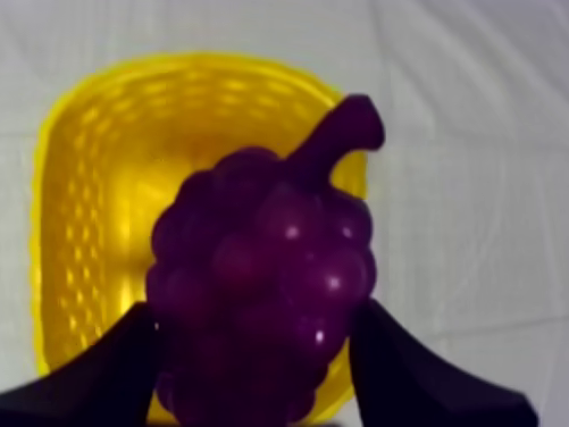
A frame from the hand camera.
The yellow basket at [99, 170] sits twenty-six centimetres from the camera.
Between the point at [471, 85] and the point at [210, 155], the one closer to the camera is the point at [210, 155].
Compared with the point at [47, 190], the point at [19, 125] is farther from the lens by ten centimetres.
In this image, the depth of the point at [125, 293] is roughly twenty-nine centimetres.
By my estimate, the point at [306, 124] is twenty-six centimetres from the camera.
The yellow basket at [99, 170] and the point at [19, 125] are eleven centimetres apart.
